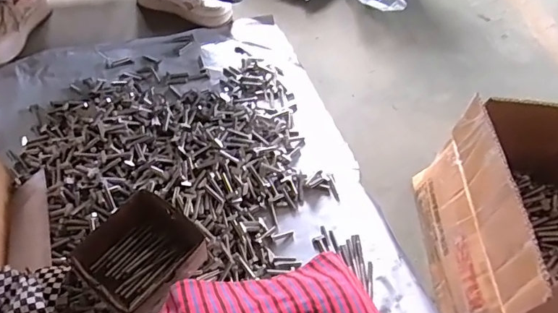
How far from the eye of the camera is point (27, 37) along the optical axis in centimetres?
103.3

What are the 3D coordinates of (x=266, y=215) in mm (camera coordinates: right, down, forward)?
(-26, 115, 853)

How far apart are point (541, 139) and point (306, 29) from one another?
64.4 cm

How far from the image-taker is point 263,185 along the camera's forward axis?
0.858 m

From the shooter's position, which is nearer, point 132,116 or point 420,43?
point 132,116

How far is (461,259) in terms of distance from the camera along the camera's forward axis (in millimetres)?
726

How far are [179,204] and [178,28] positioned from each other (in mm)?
589

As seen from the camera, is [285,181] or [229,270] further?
[285,181]

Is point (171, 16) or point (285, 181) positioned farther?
point (171, 16)

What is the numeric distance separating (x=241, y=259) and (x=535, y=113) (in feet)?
1.946

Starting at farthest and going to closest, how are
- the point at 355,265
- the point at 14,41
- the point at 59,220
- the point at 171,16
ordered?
the point at 171,16 > the point at 14,41 > the point at 355,265 > the point at 59,220

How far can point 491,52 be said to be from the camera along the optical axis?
1.332 metres

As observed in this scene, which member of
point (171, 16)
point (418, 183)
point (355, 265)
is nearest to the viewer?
point (355, 265)

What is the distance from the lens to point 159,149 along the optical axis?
0.825 metres

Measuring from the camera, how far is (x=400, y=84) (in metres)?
1.129

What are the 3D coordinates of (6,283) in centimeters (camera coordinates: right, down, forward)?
(-37.0, 17.3, 56.1)

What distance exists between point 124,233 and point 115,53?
0.571 metres

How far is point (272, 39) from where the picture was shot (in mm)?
1165

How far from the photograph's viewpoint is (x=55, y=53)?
1033mm

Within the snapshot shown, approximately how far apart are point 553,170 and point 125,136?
0.810m

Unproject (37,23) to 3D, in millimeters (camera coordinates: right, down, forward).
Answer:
(-600, -330, 1062)

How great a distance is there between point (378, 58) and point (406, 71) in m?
0.078

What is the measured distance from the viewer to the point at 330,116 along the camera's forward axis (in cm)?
103.2
